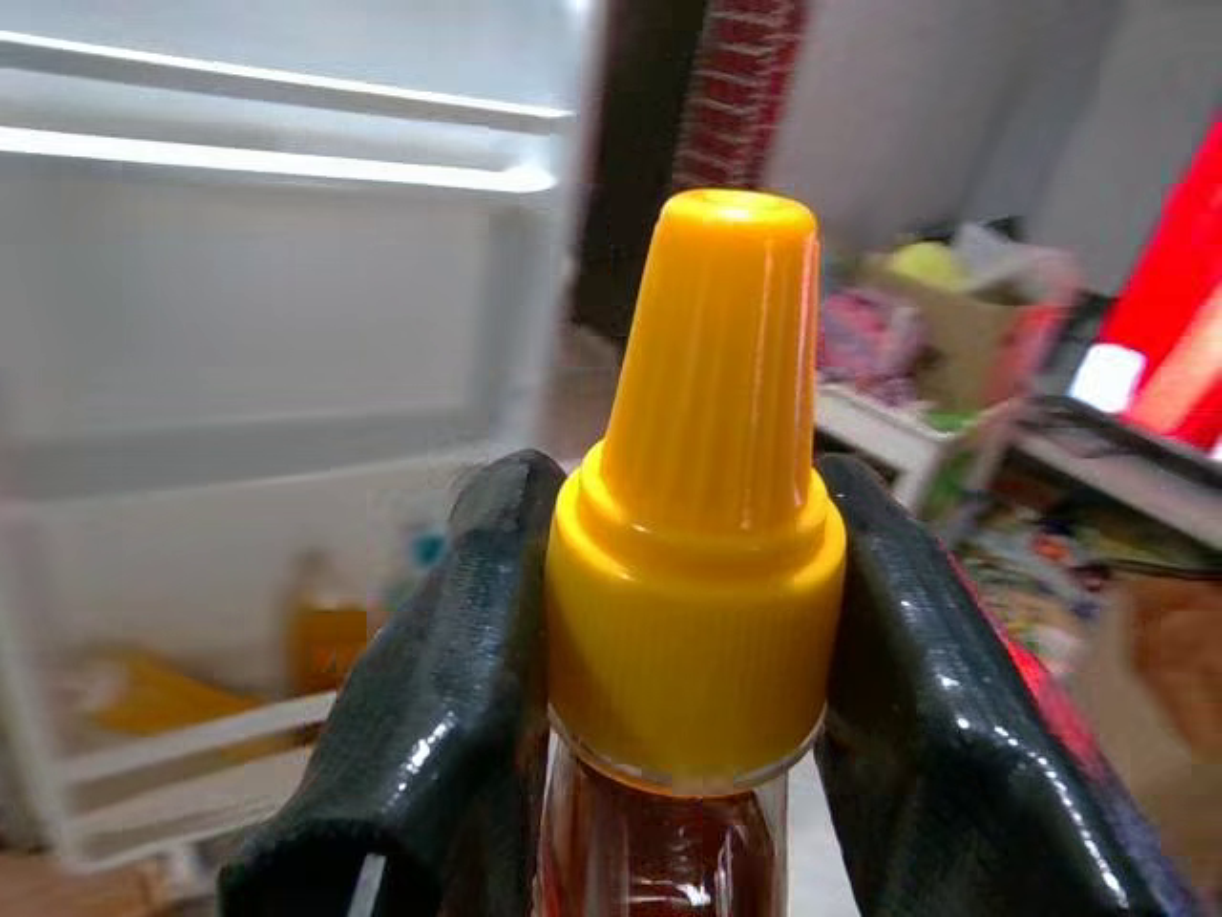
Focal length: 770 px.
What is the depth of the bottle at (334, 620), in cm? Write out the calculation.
Actual span ≈ 5.9 cm
Opposite edges: (291, 622), (368, 619)
Span in pixels = √((368 - 291)² + (622 - 619)²) = 77 px
Distance = focal length × actual span / span in pixels = 770 × 5.9 / 77 = 59.0 cm
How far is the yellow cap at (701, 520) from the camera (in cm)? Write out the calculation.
Actual span ≈ 5.5 cm
Opposite edges: (664, 786), (748, 194)
Span in pixels = √((748 - 664)² + (786 - 194)²) = 598 px
Distance = focal length × actual span / span in pixels = 770 × 5.5 / 598 = 7.1 cm
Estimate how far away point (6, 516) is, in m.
0.424
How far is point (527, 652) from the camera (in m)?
0.065
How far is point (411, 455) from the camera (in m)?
0.562
